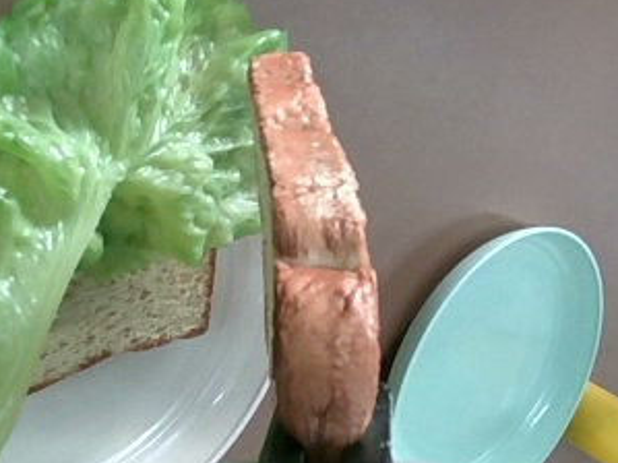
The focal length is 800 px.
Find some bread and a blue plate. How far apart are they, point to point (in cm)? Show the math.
Bread: pixel (323, 280), depth ≈ 13.3 cm
Blue plate: pixel (497, 352), depth ≈ 51.9 cm
Difference in the image plane ≈ 14.6 cm
Depth difference = 51.9 - 13.3 = 38.6 cm
Total distance = √(difference in the image plane² + depth difference²) = √(14.6² + 38.6²) = 41.3 cm
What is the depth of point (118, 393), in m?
0.334
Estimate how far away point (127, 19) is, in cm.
25.1
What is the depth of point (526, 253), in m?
0.490
